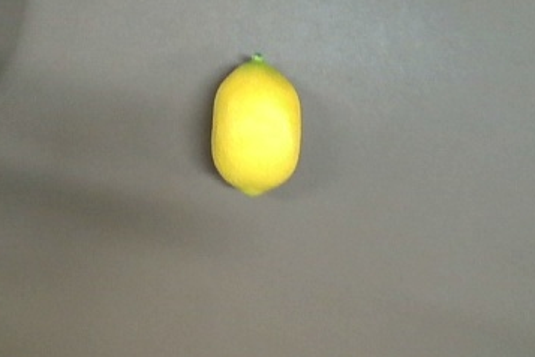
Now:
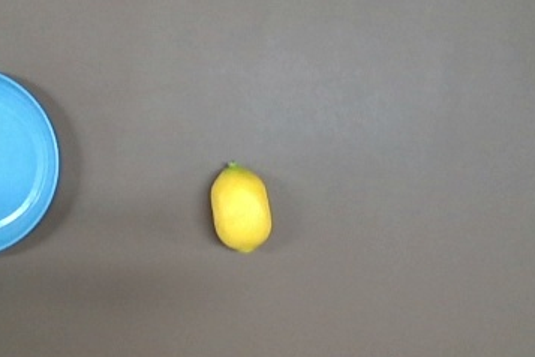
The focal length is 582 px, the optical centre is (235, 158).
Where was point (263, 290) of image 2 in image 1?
[260, 249]
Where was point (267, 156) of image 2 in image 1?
[309, 59]
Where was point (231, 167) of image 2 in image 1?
[255, 62]
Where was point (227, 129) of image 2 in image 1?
[258, 4]
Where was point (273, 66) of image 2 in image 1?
out of view
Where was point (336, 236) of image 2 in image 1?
[380, 194]
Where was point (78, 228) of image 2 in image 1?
[6, 108]
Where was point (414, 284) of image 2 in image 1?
[468, 280]
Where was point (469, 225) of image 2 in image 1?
out of view
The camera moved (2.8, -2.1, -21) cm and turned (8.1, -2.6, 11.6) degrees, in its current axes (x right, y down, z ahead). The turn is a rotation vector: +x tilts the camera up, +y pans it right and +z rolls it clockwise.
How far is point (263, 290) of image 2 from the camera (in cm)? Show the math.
Match in image 1: (260, 249)
Lens distortion: small
With the camera's turn undone = (260, 249) rotated by (-8.1, 2.6, -11.6) degrees = (315, 326)
Parallax in x = 315 - 263 = 52 px
Pixels from centre = 315 - 235 = 80 px
Depth = (focal length * move right - pixels from centre * move ahead) / parallax = (582 * 2.8 - 80 * (-21)) / 52 = (1629.6 - (-1680)) / 52 = 3309.6 / 52 = 63.6 cm
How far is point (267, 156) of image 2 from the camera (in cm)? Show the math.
Match in image 1: (309, 59)
Lens distortion: small
With the camera's turn undone = (309, 59) rotated by (-8.1, 2.6, -11.6) degrees = (321, 126)
Parallax in x = 321 - 267 = 54 px
Pixels from centre = 321 - 235 = 86 px
Depth = (focal length * move right - pixels from centre * move ahead) / parallax = (582 * 2.8 - 86 * (-21)) / 54 = (1629.6 - (-1806)) / 54 = 3435.6 / 54 = 63.6 cm
